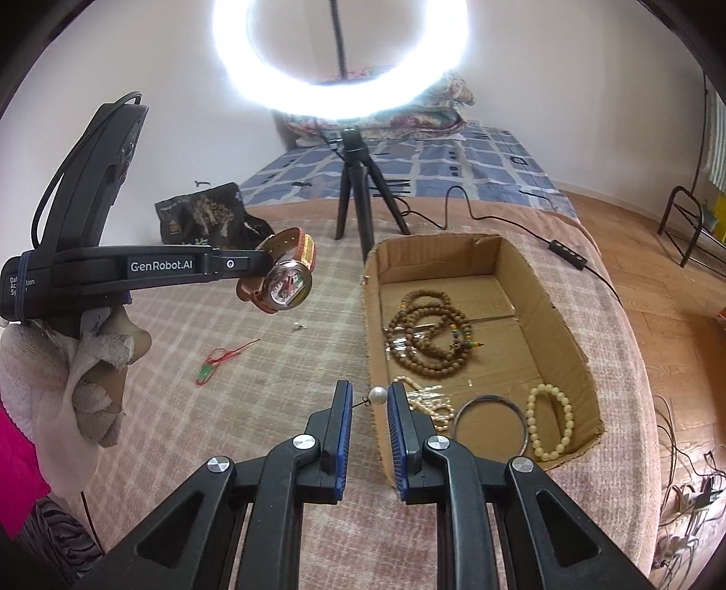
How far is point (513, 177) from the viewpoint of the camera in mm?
617

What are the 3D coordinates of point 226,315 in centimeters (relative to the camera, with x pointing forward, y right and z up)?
(35.9, -19.6, 0.0)

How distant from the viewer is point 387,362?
268 millimetres

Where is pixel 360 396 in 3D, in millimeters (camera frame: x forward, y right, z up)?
(255, -4, -76)

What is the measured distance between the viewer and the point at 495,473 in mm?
64

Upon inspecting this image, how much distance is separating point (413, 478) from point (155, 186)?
820mm

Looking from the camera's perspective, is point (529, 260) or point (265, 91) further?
point (529, 260)

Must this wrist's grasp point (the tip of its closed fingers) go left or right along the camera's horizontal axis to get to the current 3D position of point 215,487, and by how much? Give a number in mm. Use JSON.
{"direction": "left", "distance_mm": 38}

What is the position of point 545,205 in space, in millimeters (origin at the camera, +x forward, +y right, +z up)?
(493, 401, 244)

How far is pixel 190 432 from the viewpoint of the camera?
0.243 m

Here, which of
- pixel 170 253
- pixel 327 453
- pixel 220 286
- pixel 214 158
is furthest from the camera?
pixel 214 158

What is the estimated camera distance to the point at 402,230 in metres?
0.430

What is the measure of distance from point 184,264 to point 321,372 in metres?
0.196

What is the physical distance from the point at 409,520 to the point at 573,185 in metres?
1.832

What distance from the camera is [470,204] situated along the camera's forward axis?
47.8cm

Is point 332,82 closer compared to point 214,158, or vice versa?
point 332,82

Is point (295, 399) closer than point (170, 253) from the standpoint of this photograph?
No

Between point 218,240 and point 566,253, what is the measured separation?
547mm

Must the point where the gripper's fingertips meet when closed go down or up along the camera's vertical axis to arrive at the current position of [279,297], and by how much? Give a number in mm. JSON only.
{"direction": "up", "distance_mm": 47}

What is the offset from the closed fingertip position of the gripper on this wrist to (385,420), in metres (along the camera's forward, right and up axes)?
(0.059, 0.013, -0.038)

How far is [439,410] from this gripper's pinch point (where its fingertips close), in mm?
126

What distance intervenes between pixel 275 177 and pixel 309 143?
1.142ft

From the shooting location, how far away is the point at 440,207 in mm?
478

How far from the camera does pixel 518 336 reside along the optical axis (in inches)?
10.63

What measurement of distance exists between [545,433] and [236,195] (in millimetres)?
453

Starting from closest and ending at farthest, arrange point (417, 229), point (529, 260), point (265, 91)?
point (265, 91) → point (529, 260) → point (417, 229)

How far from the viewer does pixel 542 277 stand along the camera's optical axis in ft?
1.076
